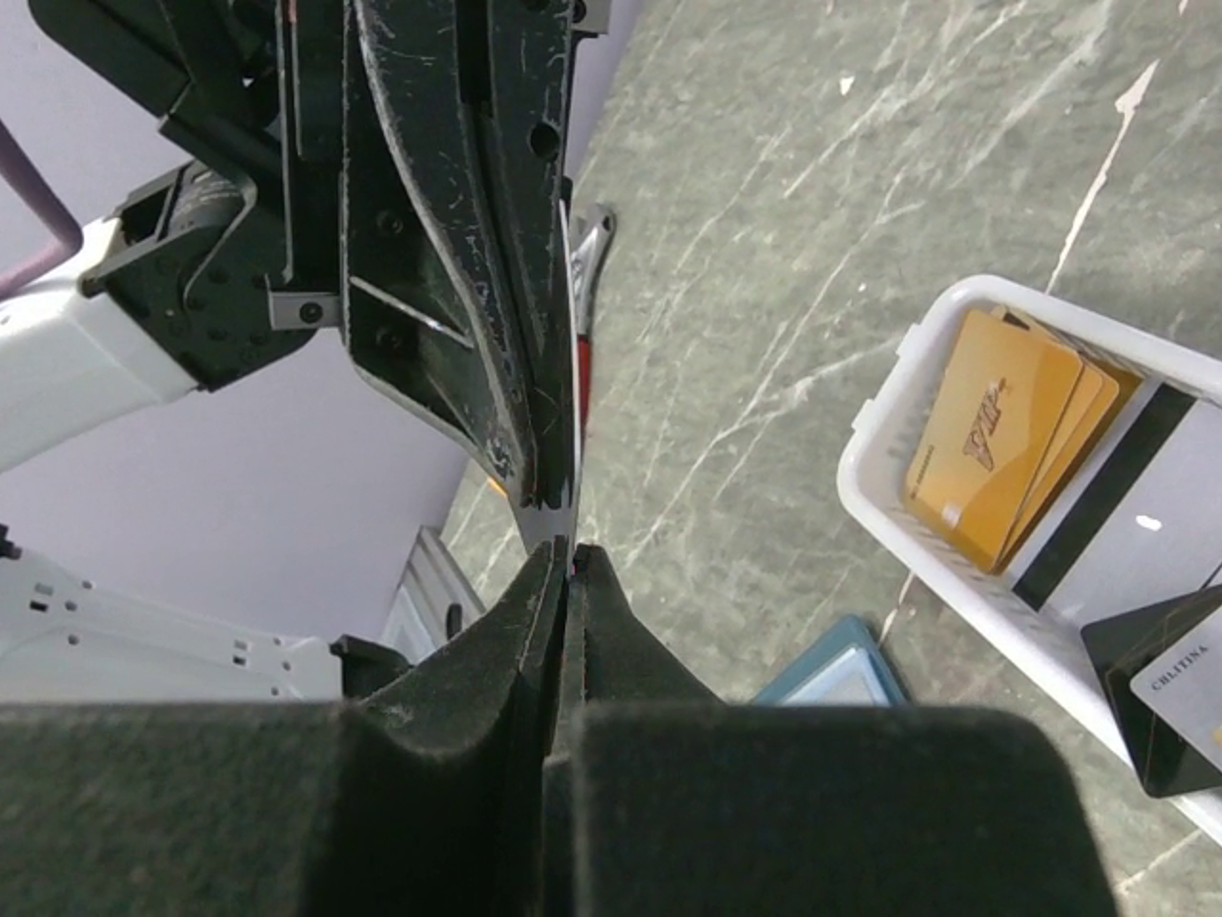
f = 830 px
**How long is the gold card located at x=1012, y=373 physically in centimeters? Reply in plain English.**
Taking its longest dimension, the gold card located at x=1012, y=373 measures about 8.4 centimetres.

